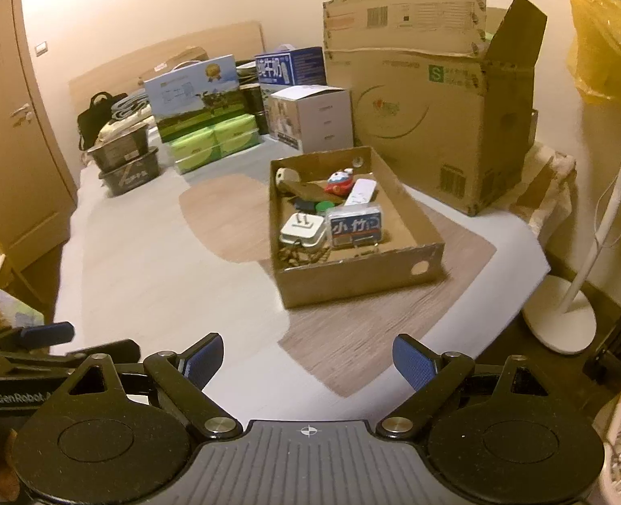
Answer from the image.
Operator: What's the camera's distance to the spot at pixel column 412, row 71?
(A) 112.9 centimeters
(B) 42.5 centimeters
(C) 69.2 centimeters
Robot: (B) 42.5 centimeters
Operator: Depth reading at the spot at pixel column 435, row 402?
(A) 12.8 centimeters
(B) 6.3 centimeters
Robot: (B) 6.3 centimeters
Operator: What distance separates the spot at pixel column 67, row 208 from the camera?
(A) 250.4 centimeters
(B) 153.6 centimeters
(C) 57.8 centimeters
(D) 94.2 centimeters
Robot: (B) 153.6 centimeters
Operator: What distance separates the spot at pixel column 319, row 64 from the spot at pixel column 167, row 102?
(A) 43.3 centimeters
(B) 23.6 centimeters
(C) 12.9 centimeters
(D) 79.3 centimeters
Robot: (A) 43.3 centimeters
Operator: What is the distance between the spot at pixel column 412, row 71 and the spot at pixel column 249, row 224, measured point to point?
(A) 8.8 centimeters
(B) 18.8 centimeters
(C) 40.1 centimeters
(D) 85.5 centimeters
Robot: (C) 40.1 centimeters
